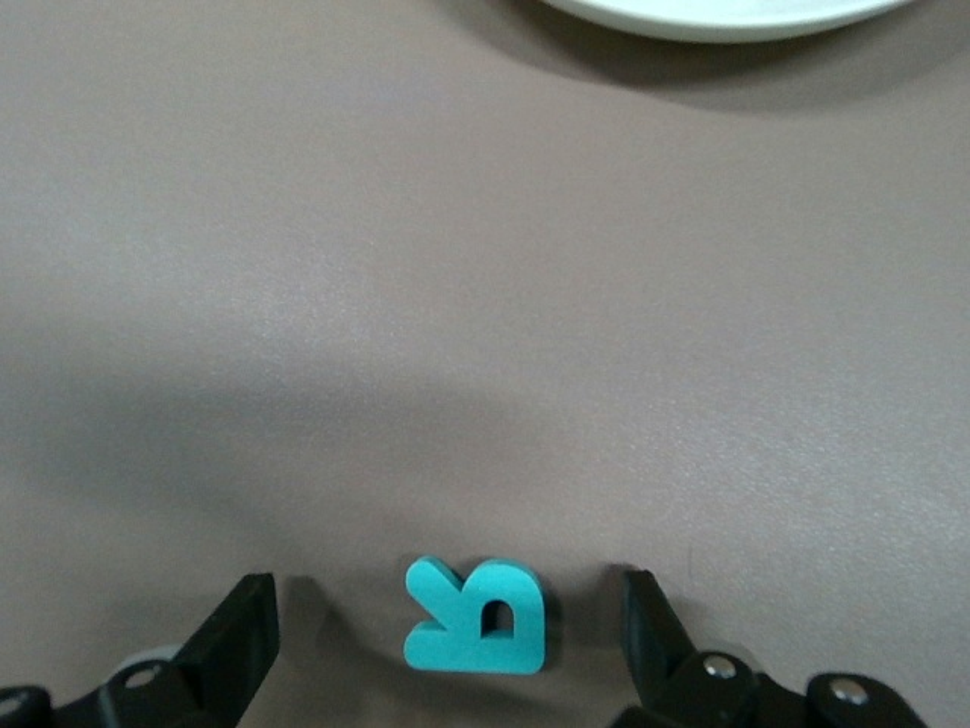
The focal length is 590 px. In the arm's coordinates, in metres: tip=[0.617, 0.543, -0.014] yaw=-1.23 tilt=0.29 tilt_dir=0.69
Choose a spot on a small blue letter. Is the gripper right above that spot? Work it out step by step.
Small blue letter: at (456, 643)
Spot straight below the gripper: (449, 580)
Gap right in the picture ≈ 0.005 m
Gap up in the picture ≈ -0.011 m
Picture right, in the arm's axes = (cos(yaw), sin(yaw)) = (cos(-1.23), sin(-1.23)) = (0.334, -0.942)
Picture up, in the arm's axes = (-sin(yaw), cos(yaw)) = (0.942, 0.334)
Move = gap right × picture right + gap up × picture up = 0.005 × (0.334, -0.942) + (-0.011) × (0.942, 0.334) = (-0.009, -0.008) m
Goal = tip + move = (0.617, 0.543) + (-0.009, -0.008) = (0.608, 0.535) m
Length of the move = √((-0.009)² + (-0.008)²) = 0.012 m
Lined up (within 0.02 m)? 0.012 < 0.02, so yes
